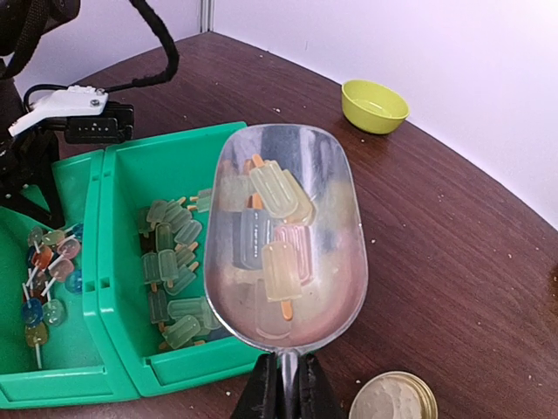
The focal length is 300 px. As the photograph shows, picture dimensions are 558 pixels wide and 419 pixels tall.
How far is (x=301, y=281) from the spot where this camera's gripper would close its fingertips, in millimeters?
31

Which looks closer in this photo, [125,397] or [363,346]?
[125,397]

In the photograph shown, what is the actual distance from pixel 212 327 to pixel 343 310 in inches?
5.14

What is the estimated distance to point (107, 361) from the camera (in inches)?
5.24

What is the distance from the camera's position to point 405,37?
0.425m

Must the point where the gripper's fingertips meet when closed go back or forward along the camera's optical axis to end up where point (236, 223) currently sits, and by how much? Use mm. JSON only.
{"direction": "forward", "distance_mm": 19}

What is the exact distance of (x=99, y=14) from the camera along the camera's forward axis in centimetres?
43.4

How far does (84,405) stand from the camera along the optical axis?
0.166m

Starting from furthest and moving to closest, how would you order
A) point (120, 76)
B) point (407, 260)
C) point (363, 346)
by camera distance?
point (120, 76) → point (407, 260) → point (363, 346)

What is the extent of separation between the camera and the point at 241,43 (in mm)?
620

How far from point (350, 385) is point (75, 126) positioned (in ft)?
0.986

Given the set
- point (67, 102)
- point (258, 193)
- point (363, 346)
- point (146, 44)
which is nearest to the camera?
point (258, 193)

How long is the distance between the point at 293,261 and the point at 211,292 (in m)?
0.032

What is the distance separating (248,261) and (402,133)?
44.3cm

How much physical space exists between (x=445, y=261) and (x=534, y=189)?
29.6 centimetres

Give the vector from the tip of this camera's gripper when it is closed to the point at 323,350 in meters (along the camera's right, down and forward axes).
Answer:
(0.033, 0.069, 0.142)

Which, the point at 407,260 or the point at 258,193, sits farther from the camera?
the point at 407,260

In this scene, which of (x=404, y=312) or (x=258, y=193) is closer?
(x=258, y=193)

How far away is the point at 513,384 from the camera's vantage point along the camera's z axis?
21.8 centimetres

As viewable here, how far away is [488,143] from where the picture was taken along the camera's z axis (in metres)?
0.429

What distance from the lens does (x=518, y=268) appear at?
32.1 cm

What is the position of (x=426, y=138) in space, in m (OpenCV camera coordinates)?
(0.253, -0.122, 0.472)

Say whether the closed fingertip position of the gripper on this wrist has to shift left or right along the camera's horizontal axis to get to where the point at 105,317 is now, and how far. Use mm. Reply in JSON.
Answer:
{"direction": "left", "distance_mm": 94}

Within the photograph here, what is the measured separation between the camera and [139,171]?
224mm

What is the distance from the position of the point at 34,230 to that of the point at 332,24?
1.882 ft

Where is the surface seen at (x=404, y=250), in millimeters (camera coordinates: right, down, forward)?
(137, 49, 314)

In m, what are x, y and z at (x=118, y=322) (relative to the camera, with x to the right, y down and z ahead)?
(-0.087, 0.060, 0.131)
